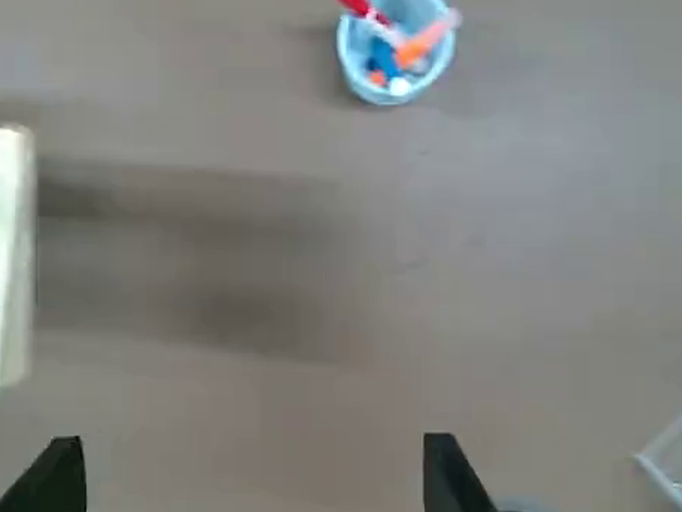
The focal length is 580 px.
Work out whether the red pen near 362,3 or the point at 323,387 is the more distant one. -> The point at 323,387 is further.
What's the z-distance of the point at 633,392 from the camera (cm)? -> The depth is 58.8cm.
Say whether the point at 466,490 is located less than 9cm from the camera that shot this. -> nope
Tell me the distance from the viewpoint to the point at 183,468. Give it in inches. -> 24.8in from the camera.
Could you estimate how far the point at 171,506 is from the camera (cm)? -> Roughly 63.8cm.
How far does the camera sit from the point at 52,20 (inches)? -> It's about 22.5in away.
